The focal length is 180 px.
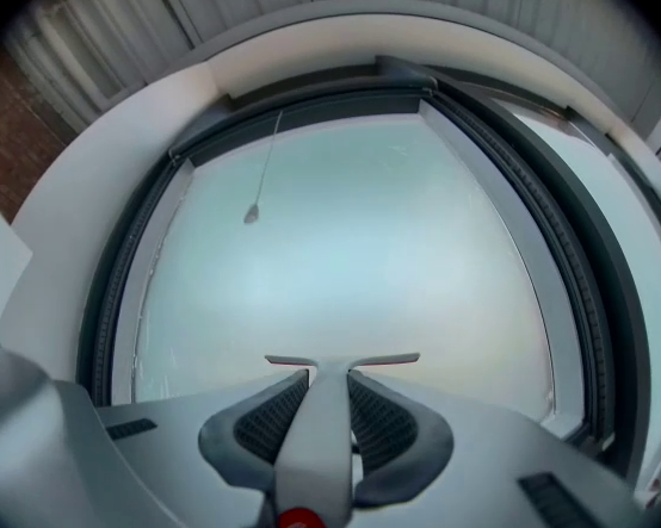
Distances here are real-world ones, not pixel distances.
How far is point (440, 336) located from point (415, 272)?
8.8cm

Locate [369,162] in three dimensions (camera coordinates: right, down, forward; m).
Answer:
(0.080, -0.212, 0.351)

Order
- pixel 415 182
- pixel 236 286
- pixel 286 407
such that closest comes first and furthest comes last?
pixel 286 407, pixel 236 286, pixel 415 182

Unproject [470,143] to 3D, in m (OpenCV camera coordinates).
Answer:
(0.277, -0.247, 0.276)

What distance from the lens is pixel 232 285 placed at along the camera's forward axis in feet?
0.892

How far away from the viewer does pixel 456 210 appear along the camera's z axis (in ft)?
0.864

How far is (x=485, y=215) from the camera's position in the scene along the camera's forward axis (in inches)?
9.86

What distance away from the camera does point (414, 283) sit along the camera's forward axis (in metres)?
0.221

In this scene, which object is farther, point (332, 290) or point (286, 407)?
point (332, 290)

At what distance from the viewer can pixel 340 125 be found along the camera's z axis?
0.459m

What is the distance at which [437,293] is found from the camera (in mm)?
210

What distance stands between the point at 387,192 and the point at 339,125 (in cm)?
32.3

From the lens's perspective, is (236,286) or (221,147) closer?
(236,286)

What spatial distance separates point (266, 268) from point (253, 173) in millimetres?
296

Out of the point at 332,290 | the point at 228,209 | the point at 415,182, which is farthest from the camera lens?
the point at 228,209

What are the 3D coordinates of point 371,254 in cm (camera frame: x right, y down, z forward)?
(5.8, -1.4, 25.1)

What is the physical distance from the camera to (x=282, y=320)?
22.9 centimetres

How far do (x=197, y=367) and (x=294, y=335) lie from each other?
0.569 feet

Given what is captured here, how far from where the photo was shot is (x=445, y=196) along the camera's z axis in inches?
11.04

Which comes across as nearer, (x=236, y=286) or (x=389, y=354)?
(x=389, y=354)

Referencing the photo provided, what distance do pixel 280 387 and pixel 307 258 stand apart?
8.05 inches

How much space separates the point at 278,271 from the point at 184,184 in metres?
0.543

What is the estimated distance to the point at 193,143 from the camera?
438 mm
